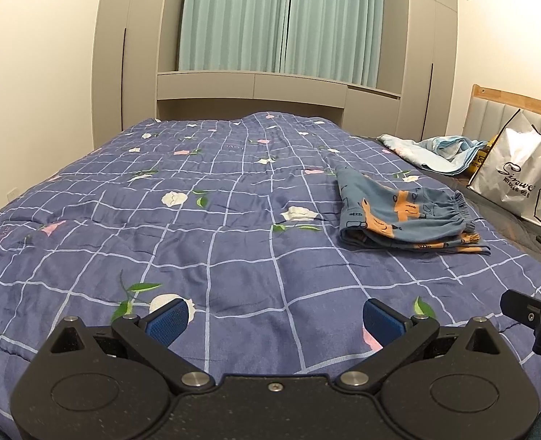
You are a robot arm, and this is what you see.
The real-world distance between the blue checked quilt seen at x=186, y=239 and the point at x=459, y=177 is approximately 1097 mm.
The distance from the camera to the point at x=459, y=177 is 925 mm.
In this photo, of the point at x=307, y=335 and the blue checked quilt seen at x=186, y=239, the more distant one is the blue checked quilt seen at x=186, y=239.
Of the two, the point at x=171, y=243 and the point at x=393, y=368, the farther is the point at x=171, y=243.
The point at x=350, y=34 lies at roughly 1975 mm from the camera.
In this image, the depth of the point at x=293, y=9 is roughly 1845 mm.
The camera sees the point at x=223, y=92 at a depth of 1747 mm.
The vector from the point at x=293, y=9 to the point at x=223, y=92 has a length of 1088 mm.
